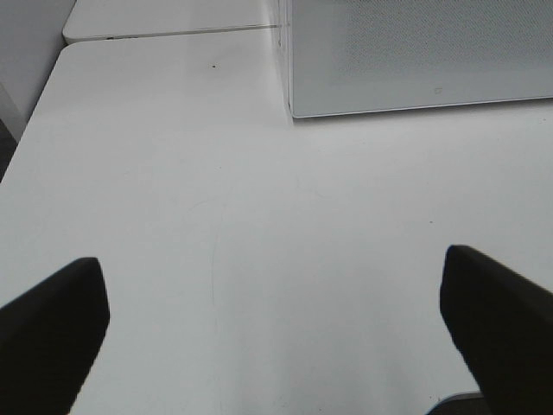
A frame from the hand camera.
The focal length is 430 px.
Which one is farther, camera-wise: the microwave at pixel [415, 61] or the point at [301, 382]?
Options: the microwave at pixel [415, 61] | the point at [301, 382]
Answer: the microwave at pixel [415, 61]
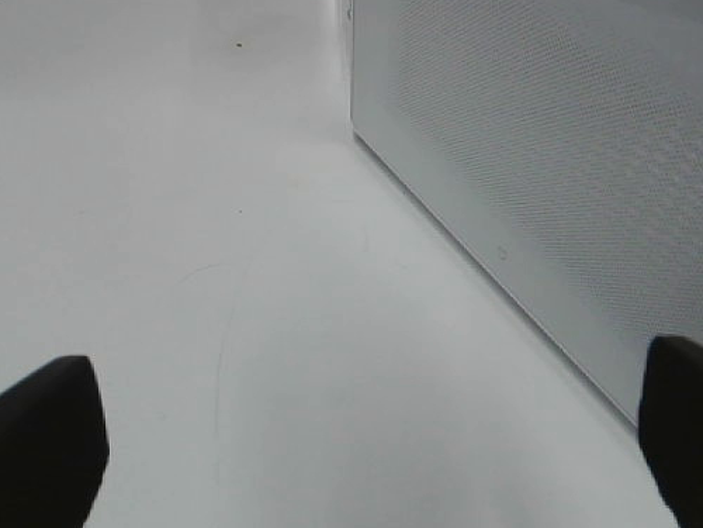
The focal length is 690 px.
Which one is farther, camera-wise: the point at [203, 306] or the perforated white panel at pixel [588, 148]?
Options: the perforated white panel at pixel [588, 148] | the point at [203, 306]
Answer: the point at [203, 306]
